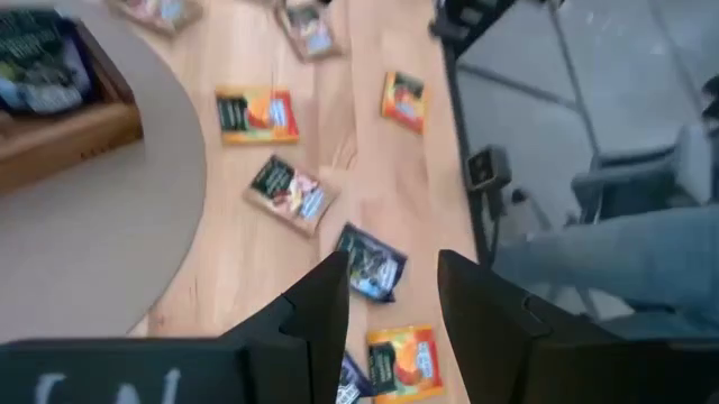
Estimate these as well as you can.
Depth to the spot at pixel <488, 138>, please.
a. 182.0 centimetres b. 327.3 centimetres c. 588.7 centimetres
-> a. 182.0 centimetres
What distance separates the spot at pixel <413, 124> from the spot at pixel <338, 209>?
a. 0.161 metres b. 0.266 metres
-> a. 0.161 metres
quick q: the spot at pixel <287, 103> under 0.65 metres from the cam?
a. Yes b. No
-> a. Yes
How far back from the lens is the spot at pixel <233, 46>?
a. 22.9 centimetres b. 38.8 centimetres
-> b. 38.8 centimetres
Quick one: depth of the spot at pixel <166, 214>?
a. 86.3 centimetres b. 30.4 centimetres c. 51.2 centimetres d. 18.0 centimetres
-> b. 30.4 centimetres
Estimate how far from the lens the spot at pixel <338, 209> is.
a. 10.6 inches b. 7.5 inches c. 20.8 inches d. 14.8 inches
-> d. 14.8 inches
